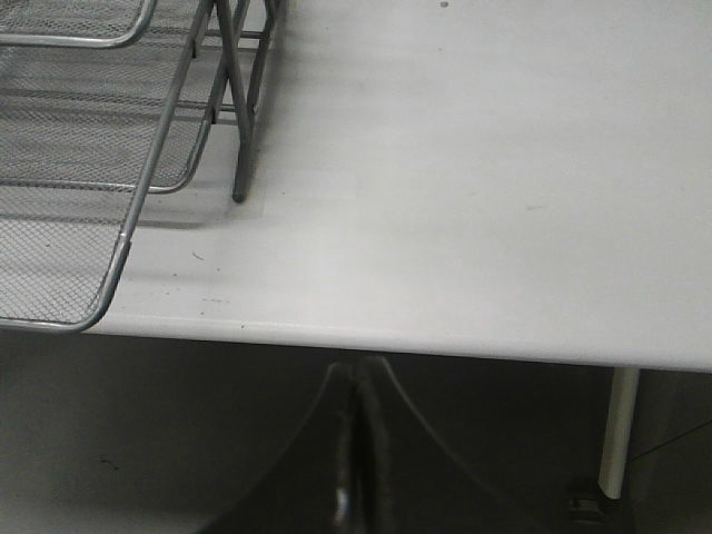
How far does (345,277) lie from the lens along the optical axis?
0.42m

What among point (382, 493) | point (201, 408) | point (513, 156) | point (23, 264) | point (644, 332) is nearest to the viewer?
point (382, 493)

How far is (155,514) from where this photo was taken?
971 mm

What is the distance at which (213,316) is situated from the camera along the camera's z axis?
1.312 ft

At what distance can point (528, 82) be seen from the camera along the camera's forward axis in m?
0.52

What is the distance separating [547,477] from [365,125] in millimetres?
729

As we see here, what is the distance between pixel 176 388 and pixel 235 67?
658 mm

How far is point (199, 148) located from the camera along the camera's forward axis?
1.321 feet

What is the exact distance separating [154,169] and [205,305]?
0.397ft

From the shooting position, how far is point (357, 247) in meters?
0.43

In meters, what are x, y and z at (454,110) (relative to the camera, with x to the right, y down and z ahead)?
(0.094, -0.132, 0.505)

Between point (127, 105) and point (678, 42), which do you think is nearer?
point (127, 105)

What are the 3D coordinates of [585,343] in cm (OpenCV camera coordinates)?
(16.4, 6.3, 38.7)

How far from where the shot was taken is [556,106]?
507 millimetres

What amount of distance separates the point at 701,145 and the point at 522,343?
0.859 feet

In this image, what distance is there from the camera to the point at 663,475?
82.2 cm

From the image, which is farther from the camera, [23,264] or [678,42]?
[678,42]

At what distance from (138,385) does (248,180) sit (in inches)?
24.12

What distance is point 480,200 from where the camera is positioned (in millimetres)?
452

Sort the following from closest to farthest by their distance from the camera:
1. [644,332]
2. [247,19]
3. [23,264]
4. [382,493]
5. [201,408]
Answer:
[382,493], [644,332], [23,264], [247,19], [201,408]

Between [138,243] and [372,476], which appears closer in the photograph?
[372,476]

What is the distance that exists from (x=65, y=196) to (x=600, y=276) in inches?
16.91

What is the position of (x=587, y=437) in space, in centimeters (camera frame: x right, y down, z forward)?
(40.3, 31.4, 94.6)
